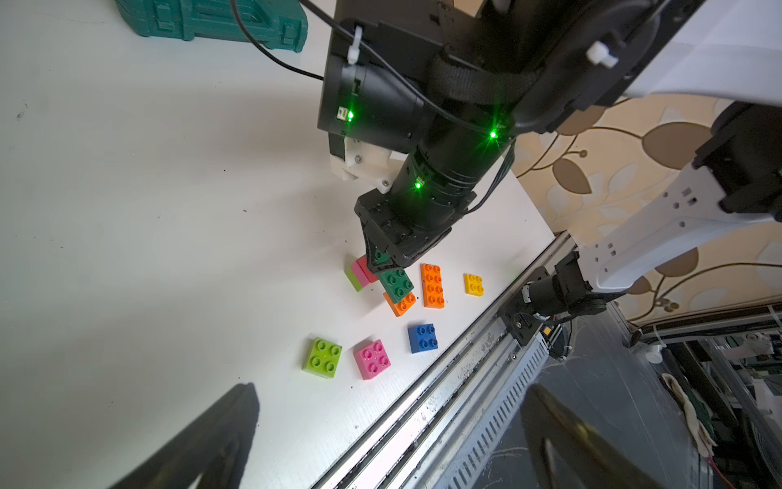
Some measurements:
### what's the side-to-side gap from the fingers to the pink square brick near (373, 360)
0.017 m left

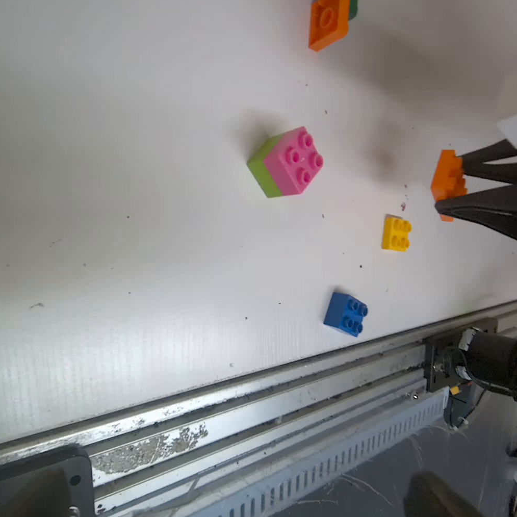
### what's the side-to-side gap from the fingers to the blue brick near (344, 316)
0.101 m right

